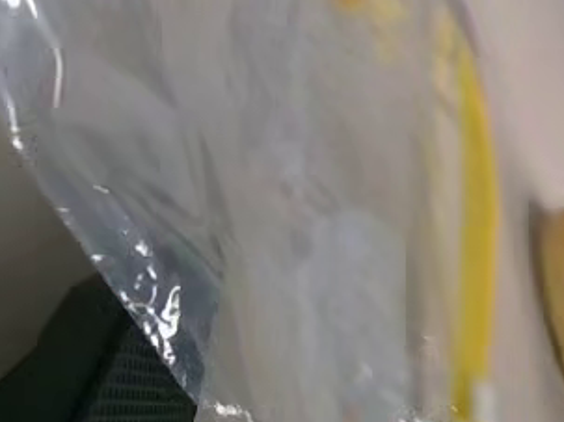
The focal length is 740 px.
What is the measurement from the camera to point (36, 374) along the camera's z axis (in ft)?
0.23

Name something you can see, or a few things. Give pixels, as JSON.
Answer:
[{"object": "bag", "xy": [265, 177]}]

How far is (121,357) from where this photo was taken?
0.236 ft

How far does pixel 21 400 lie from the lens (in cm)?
6.8

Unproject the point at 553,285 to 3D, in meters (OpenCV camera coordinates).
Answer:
(0.110, 0.030, 0.284)

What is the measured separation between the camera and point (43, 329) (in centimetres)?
7.6

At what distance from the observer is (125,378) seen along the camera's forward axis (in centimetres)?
7.2

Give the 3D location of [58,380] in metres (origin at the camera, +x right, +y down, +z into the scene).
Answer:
(-0.020, 0.015, 0.069)

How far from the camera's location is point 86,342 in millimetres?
73

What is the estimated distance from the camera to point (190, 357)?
0.09 metres

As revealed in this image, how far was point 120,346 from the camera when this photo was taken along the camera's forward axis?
72 mm
